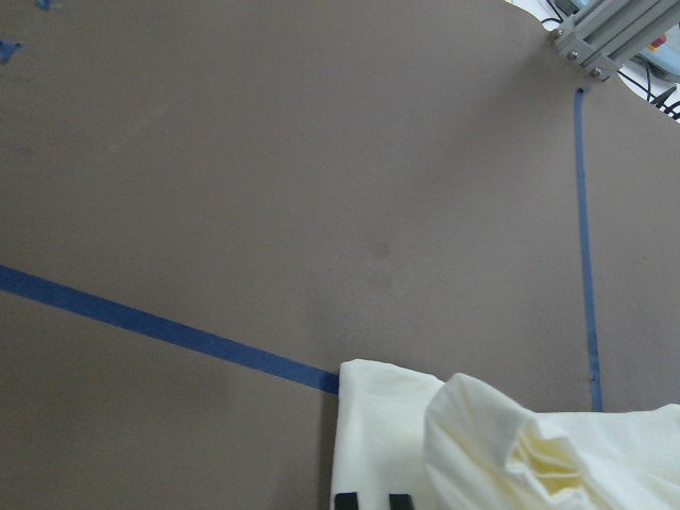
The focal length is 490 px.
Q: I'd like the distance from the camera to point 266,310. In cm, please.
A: 25.0 cm.
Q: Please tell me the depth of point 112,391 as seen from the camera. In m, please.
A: Close to 0.205 m.
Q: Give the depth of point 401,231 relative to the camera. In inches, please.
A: 12.2 in or so.
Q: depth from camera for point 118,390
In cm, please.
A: Around 20.7 cm.
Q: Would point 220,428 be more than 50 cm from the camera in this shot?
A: no
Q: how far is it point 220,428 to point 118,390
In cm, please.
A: My estimate is 4.6 cm.
